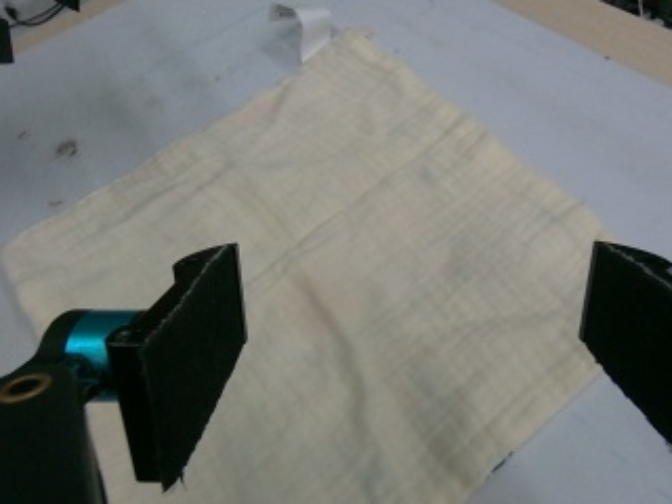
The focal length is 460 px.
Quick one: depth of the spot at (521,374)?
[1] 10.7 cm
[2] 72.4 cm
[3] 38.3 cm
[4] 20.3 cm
[4] 20.3 cm
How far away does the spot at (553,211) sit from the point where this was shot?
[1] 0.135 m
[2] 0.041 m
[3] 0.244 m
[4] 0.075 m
[3] 0.244 m
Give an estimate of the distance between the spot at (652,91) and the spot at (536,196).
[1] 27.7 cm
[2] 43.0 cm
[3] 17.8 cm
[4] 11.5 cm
[4] 11.5 cm
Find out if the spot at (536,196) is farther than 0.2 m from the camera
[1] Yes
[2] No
[1] Yes
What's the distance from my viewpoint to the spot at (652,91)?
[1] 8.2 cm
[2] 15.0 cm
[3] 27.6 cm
[3] 27.6 cm
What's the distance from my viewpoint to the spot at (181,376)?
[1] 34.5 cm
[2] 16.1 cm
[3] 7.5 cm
[3] 7.5 cm
